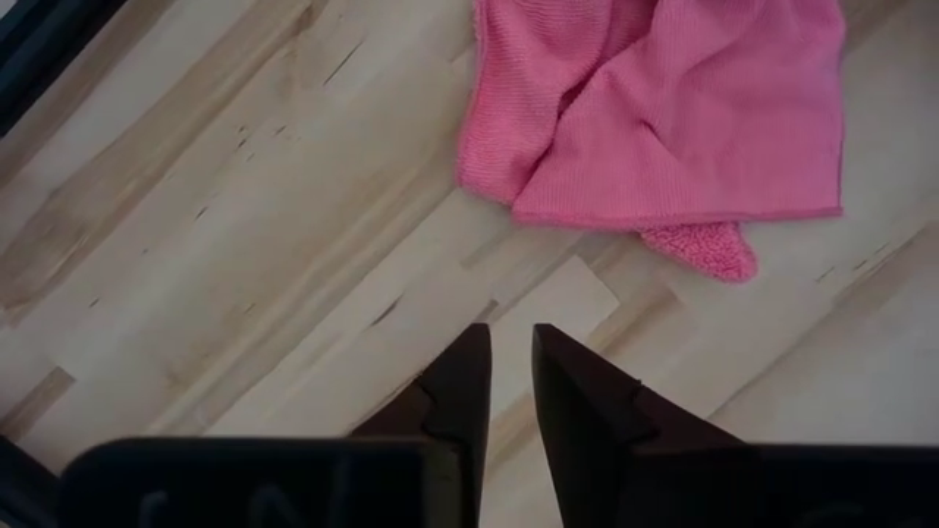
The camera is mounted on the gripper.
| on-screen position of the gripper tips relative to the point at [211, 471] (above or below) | Above |
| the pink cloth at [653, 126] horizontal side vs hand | Right |
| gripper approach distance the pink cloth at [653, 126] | 14.5 centimetres |
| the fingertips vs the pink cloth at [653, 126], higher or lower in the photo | Lower |
